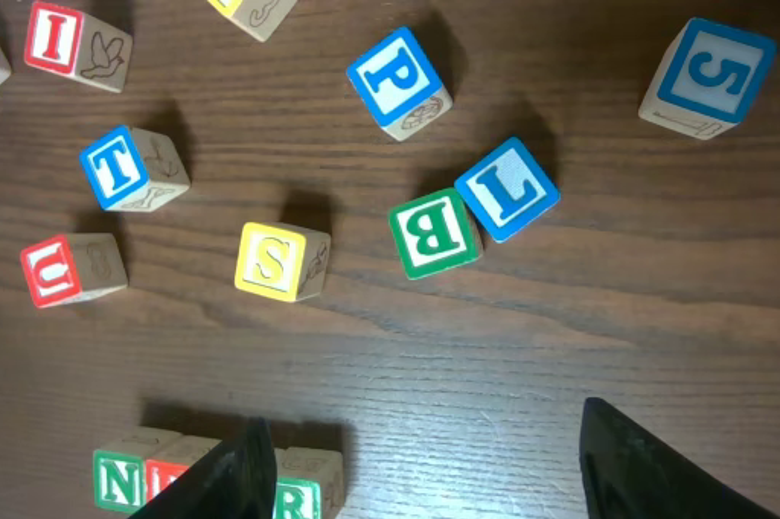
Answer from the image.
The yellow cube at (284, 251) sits 0.21 metres from the camera.
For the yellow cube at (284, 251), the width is 0.04 metres.
